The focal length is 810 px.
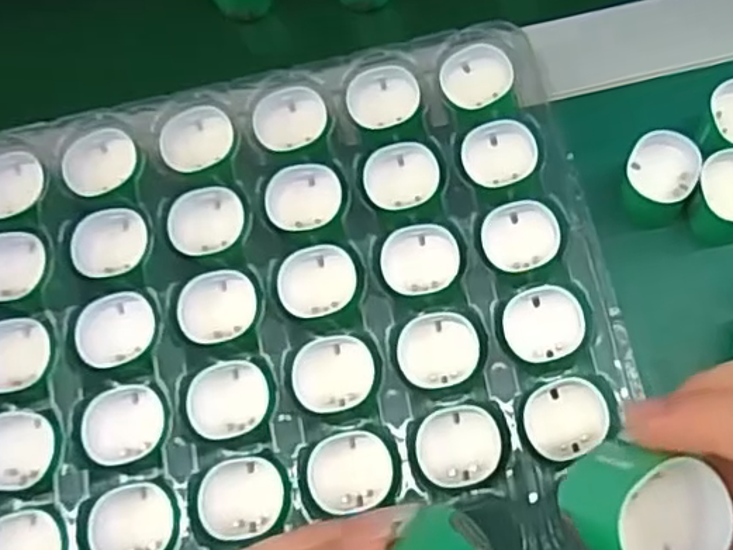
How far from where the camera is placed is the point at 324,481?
12.07 inches

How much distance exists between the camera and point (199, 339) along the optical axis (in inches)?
13.01

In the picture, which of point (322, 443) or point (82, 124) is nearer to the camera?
point (322, 443)

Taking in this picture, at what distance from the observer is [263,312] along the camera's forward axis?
32.1 centimetres

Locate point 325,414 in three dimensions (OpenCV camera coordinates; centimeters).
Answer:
(-1.4, 5.1, 31.4)

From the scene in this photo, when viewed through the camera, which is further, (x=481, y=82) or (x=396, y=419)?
(x=481, y=82)

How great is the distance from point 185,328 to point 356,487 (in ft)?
0.29

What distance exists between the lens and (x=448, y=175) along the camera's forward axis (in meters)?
0.32

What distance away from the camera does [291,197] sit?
0.34m

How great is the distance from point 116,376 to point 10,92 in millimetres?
1820

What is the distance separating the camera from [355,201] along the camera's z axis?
1.064 feet

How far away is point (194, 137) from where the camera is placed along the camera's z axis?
0.36 meters

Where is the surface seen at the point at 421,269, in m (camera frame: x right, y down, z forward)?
(0.023, -0.003, 0.324)

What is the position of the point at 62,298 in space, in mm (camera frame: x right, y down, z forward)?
(-115, 8, 338)

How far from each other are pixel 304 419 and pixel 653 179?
16.5cm

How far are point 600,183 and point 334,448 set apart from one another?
0.16 metres

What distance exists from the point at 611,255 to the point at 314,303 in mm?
126

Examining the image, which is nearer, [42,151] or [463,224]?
[463,224]

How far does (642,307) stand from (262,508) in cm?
17.1

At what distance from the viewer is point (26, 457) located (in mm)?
339

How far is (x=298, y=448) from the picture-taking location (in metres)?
0.30
